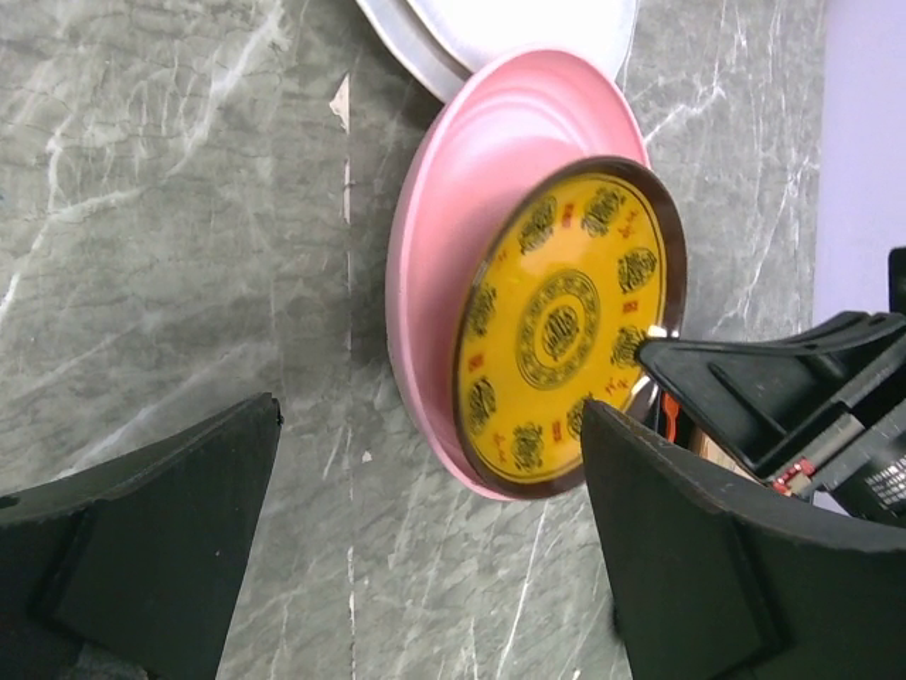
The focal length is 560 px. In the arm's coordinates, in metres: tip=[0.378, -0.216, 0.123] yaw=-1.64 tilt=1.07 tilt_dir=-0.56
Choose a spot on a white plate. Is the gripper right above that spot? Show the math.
White plate: pixel (497, 29)
Going straight down, the gripper lands at: (269, 383)
Error right in the image ≈ 0.093 m
Error up in the image ≈ 0.168 m
Image right, in the arm's axes = (cos(yaw), sin(yaw)) = (cos(-1.64), sin(-1.64)) = (-0.069, -0.998)
Image up, in the arm's axes = (-sin(yaw), cos(yaw)) = (0.998, -0.069)
Move = error right · image right + error up · image up = 0.093 · (-0.069, -0.998) + 0.168 · (0.998, -0.069) = (0.161, -0.104) m
Target = tip + move = (0.378, -0.216) + (0.161, -0.104) = (0.539, -0.320) m
Distance to move = √(0.161² + (-0.104)²) = 0.192 m
Lined up (within 0.02 m)? 0.192 ≥ 0.02, so no
